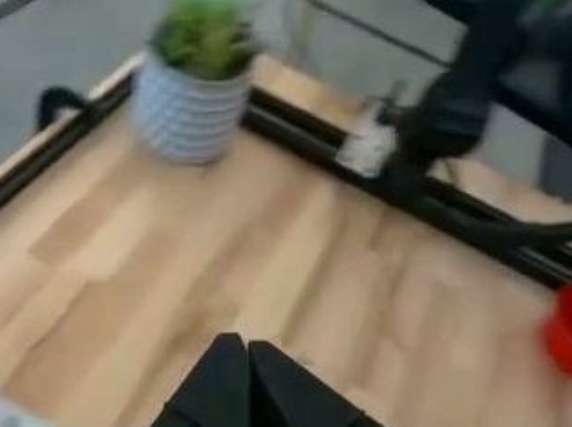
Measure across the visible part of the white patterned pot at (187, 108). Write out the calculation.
Actual size ≈ 13.1 cm
Edges: (131, 101), (239, 119)
Size in pixels = √((239 - 131)² + (119 - 101)²) = 109 px
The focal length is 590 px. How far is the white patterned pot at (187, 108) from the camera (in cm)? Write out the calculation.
Depth = focal length × actual size / size in pixels = 590 × 13.1 / 109 = 70.9 cm
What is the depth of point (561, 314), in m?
0.683
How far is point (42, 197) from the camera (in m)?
0.649
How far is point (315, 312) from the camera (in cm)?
63.4
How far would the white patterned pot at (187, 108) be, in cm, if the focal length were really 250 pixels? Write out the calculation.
Depth = focal length × actual size / size in pixels = 250 × 13.1 / 109 = 30.0 cm
